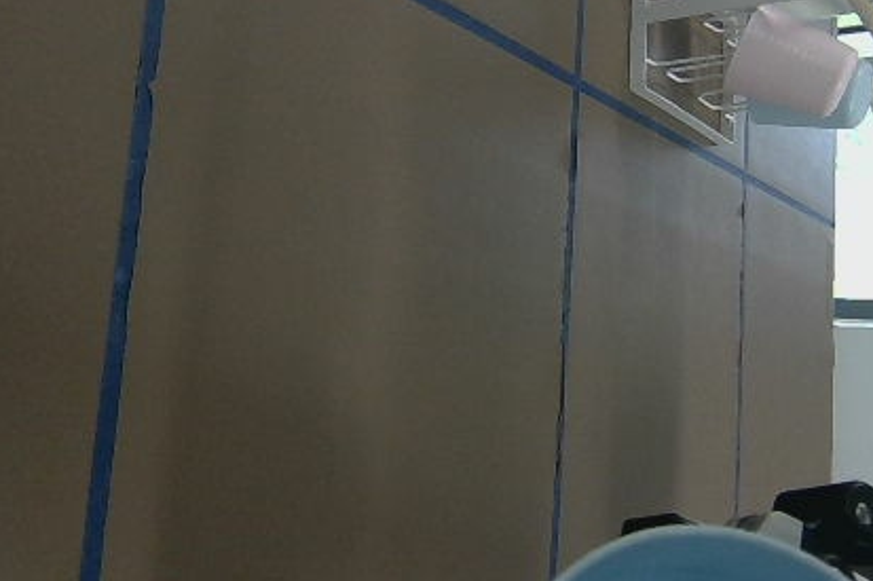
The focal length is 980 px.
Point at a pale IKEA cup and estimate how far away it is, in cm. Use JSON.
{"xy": [787, 64], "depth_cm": 76.4}
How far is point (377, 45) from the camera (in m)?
0.55
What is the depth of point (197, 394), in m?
0.44
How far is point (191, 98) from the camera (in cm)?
43.7
